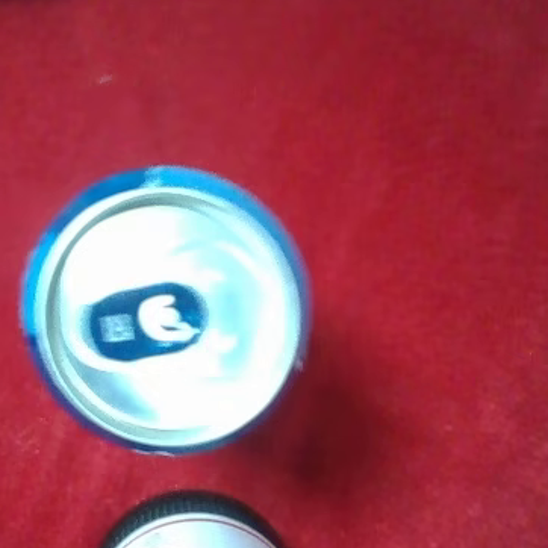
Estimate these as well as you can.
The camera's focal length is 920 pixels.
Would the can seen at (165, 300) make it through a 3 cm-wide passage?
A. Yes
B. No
B
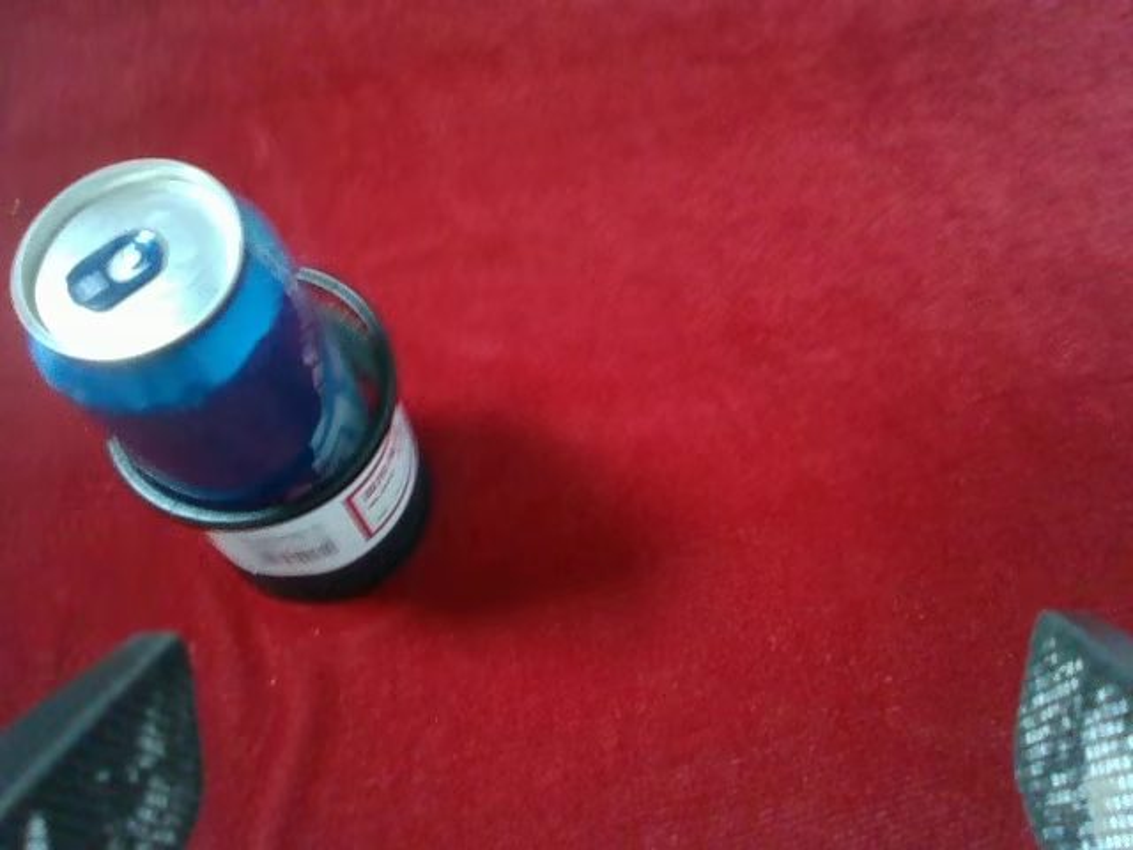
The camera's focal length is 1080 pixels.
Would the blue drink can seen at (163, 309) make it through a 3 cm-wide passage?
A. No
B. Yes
A
